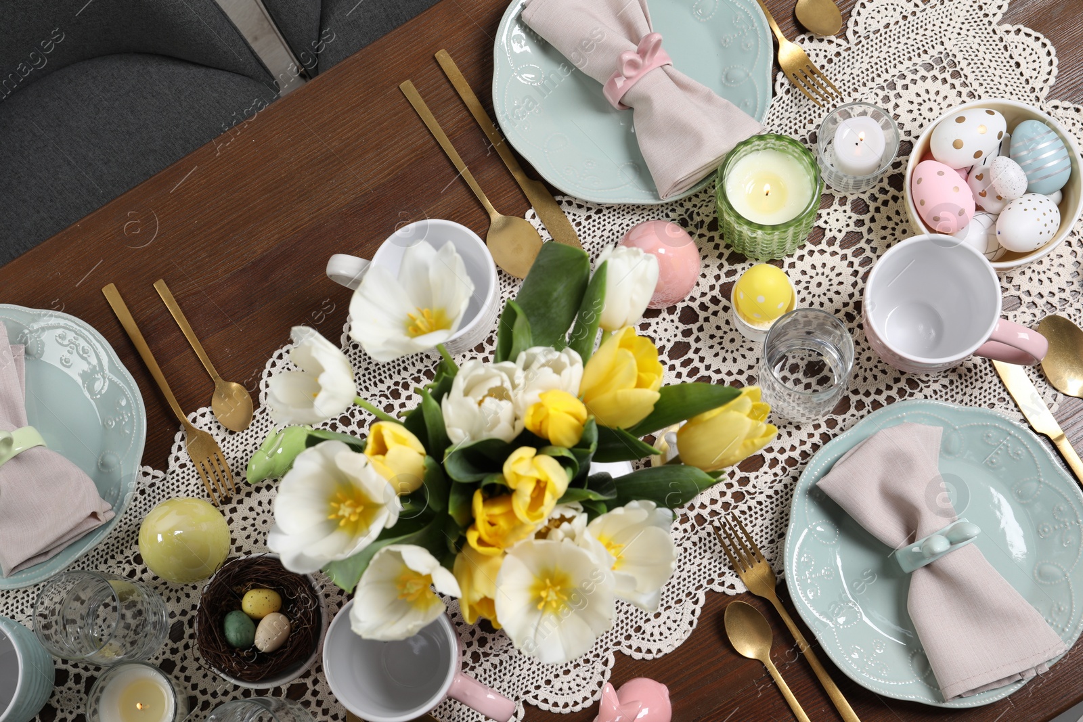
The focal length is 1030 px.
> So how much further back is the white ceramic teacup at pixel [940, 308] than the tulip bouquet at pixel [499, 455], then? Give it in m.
0.241 meters
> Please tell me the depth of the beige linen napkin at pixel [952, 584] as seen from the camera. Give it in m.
0.801 meters
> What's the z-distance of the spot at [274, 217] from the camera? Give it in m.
0.932 meters
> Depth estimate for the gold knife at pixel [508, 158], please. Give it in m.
0.919 meters
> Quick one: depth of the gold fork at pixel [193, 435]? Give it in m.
0.894 meters
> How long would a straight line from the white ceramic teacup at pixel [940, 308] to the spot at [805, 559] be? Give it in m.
0.238 meters
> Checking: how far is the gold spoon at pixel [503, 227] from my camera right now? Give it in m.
0.901 meters
